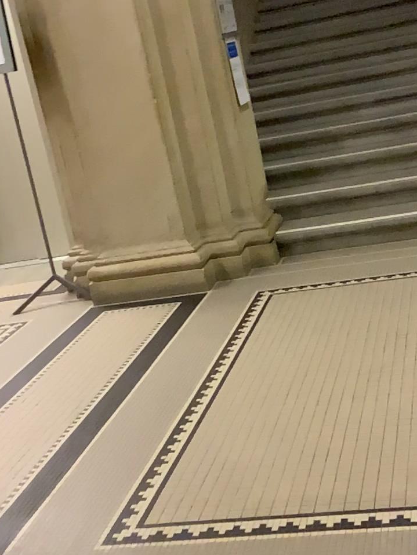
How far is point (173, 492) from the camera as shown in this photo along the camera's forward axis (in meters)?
3.01

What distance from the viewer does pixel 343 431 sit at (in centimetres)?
319

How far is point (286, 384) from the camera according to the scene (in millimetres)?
3728

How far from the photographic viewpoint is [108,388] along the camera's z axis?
410 cm

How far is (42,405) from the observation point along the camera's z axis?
4047 millimetres

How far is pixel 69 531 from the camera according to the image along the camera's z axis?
9.54 ft

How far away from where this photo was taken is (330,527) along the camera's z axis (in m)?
2.61

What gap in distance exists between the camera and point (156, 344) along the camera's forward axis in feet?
14.9

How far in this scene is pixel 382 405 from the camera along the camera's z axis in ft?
10.9
